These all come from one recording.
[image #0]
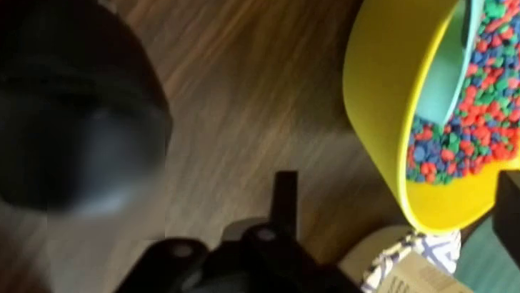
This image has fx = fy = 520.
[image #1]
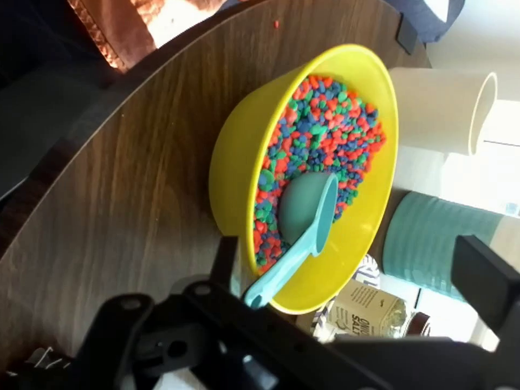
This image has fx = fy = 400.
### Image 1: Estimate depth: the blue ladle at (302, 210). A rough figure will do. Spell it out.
twenty-seven centimetres

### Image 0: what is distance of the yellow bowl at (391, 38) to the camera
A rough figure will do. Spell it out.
twenty-two centimetres

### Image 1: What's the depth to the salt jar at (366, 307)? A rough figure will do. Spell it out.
thirty-nine centimetres

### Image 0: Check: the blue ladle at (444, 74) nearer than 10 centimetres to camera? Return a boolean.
false

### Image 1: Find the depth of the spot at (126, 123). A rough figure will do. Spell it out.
twenty-one centimetres

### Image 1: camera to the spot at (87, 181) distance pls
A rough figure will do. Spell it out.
twenty centimetres

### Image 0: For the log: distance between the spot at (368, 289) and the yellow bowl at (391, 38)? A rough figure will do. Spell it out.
seventeen centimetres

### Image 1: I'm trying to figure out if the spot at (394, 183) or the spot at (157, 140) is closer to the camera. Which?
the spot at (157, 140)

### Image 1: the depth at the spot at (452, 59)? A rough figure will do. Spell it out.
one hundred seventy-one centimetres

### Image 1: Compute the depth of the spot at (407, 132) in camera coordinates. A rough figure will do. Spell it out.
forty centimetres

